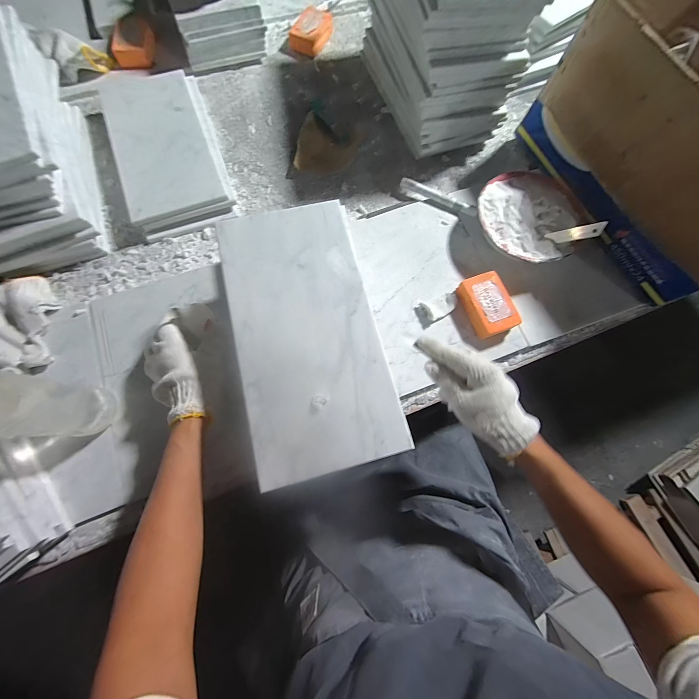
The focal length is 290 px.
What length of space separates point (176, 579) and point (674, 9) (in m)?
0.982

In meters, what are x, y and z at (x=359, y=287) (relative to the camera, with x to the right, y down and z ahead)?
(0.011, -0.070, 0.332)

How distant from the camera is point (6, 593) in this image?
3.037 ft

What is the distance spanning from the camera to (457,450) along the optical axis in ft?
1.548

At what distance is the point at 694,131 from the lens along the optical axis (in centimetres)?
35.7

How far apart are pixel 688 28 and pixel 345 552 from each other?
0.985 m

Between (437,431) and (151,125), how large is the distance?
71.7 cm

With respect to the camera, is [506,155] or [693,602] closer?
[693,602]

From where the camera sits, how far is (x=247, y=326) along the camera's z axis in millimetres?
316

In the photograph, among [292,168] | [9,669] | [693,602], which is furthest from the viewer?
[9,669]

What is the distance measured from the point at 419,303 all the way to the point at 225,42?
2.083 feet

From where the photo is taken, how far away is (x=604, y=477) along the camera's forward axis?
118.9 cm

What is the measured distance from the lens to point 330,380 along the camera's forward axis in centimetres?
30.5

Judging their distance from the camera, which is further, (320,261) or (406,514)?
(406,514)

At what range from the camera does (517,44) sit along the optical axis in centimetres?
41.9

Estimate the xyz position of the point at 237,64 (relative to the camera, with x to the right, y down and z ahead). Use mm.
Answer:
(-232, -592, 611)

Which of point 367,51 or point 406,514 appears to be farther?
point 367,51

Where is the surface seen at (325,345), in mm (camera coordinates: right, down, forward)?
(-26, -5, 316)

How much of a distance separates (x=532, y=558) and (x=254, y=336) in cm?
61.5

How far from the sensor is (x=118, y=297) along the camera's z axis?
1.500 ft

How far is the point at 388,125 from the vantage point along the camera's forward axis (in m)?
0.585

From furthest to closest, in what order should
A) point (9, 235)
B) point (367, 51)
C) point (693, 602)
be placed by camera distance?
point (367, 51)
point (9, 235)
point (693, 602)

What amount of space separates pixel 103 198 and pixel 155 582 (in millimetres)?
588
